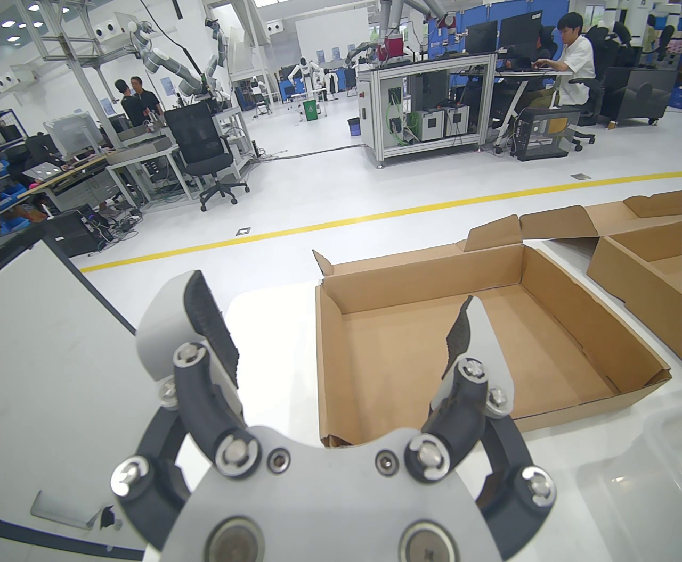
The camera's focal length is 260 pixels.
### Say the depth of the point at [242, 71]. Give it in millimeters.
It's 5219 millimeters away.

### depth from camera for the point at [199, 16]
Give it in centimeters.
The point at [199, 16] sits about 373.3 centimeters away.

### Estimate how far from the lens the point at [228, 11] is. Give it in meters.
The point at [228, 11] sits about 4.364 meters away.

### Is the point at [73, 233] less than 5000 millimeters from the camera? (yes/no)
Yes.

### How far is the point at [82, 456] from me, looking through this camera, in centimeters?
It's 39.8 centimeters away.

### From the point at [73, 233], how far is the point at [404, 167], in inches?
I get 144.2 inches.

